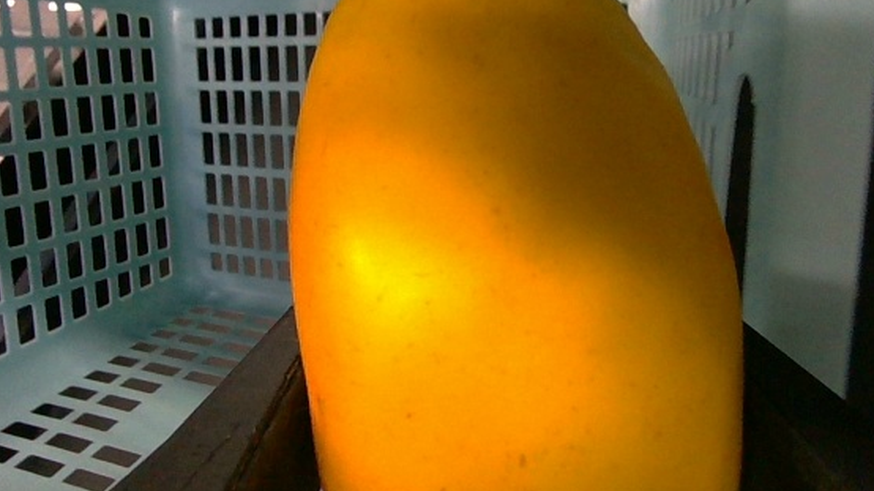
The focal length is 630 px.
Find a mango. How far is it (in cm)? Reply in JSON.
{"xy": [519, 243], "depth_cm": 6.2}
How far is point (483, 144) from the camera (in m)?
0.064
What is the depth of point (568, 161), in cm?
6.4
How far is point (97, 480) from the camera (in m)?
0.267
